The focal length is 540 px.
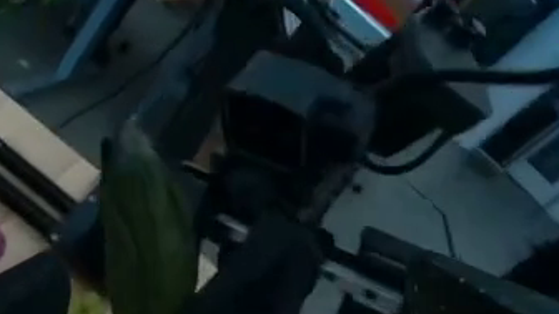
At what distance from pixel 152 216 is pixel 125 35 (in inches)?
132.31

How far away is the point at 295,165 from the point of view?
27.5 cm

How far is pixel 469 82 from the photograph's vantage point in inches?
11.35

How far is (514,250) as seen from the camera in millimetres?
5486

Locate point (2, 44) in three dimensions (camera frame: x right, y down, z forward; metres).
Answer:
(-1.309, -0.541, 2.406)

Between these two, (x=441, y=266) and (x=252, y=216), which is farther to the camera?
(x=252, y=216)

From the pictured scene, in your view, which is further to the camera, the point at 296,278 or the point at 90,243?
the point at 90,243

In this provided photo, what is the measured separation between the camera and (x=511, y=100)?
240.01 inches

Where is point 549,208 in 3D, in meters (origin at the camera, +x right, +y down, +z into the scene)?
(2.903, 0.575, 6.336)

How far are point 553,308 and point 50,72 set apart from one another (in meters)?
2.719

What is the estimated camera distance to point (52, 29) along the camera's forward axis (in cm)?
280.8

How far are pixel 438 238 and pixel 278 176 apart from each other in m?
4.384

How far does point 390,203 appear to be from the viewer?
4316 mm

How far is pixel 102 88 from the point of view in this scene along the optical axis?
8.878 feet

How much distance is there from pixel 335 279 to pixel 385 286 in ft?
0.077

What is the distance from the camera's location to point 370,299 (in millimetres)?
267

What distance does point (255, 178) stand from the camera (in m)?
0.279

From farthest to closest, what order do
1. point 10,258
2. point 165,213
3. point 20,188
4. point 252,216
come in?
point 20,188, point 10,258, point 252,216, point 165,213

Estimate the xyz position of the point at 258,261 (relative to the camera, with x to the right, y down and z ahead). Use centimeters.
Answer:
(-1.0, 4.6, 23.4)

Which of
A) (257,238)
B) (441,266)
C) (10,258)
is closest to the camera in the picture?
(441,266)

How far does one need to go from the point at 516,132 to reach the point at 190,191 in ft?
21.113

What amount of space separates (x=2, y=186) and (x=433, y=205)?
15.263ft

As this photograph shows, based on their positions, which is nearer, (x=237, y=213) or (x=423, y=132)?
(x=237, y=213)
